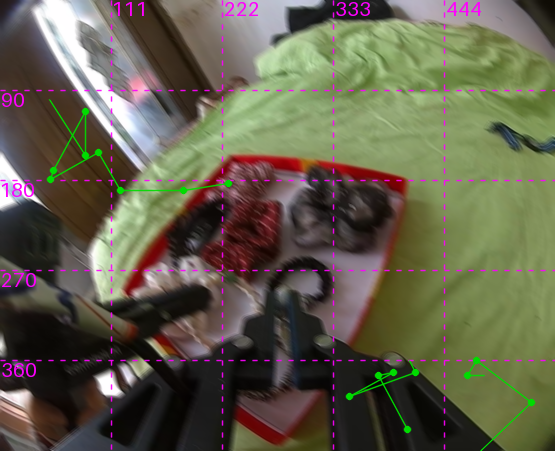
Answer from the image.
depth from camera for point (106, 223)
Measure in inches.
18.2 inches.

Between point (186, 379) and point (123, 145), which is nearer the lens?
Point (186, 379).

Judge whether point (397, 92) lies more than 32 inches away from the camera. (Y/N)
N.

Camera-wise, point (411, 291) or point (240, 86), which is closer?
Point (411, 291).

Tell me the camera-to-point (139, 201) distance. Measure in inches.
16.3 inches.

